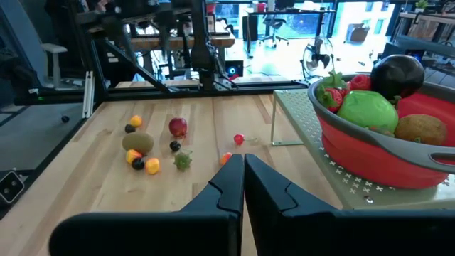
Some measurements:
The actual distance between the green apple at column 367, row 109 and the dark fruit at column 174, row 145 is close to 16 in.
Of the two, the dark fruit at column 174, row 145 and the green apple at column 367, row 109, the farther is the dark fruit.
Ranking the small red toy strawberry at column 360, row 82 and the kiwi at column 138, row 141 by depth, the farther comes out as the kiwi.
